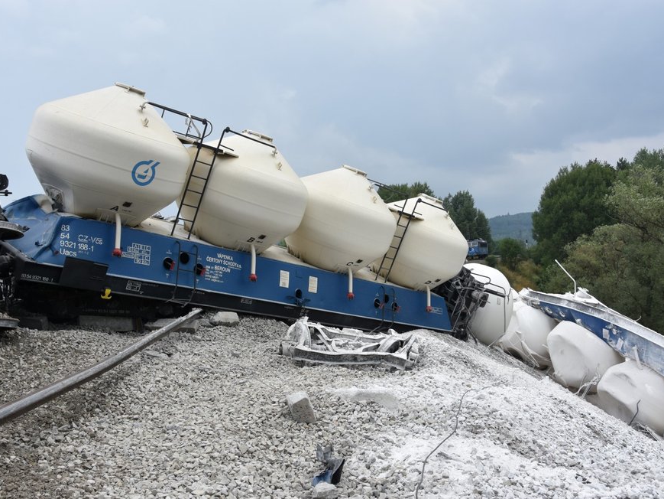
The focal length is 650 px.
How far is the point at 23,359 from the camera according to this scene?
7.20 meters

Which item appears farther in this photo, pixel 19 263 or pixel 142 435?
pixel 19 263

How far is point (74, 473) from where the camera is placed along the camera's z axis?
495 centimetres

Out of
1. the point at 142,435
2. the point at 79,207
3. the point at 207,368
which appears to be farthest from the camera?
the point at 79,207

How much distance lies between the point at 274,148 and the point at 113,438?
7412 mm

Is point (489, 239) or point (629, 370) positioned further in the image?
point (489, 239)

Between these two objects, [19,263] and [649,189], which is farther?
[649,189]

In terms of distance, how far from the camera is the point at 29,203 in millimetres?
10829

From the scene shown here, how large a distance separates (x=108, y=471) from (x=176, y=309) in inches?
248

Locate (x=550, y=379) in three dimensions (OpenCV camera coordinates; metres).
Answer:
(4.99, 2.96, 14.85)

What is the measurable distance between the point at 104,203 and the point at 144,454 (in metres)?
5.57

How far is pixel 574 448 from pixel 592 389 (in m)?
8.34

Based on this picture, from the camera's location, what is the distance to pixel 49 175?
9.98 meters

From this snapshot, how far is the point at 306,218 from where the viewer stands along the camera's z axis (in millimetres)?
13172

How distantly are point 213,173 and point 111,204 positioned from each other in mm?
1986

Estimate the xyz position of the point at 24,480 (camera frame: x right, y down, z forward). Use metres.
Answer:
(-2.26, 1.69, 4.69)

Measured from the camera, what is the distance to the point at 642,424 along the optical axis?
39.4 feet

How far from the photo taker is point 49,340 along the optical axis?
806cm

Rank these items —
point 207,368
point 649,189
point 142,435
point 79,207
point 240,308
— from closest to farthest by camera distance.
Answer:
point 142,435
point 207,368
point 79,207
point 240,308
point 649,189

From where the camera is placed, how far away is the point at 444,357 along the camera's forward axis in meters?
9.68

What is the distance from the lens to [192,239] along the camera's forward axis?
38.1 feet

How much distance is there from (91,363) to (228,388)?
1.65 metres

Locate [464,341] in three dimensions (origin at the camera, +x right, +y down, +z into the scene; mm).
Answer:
(3211, 2238, 15773)
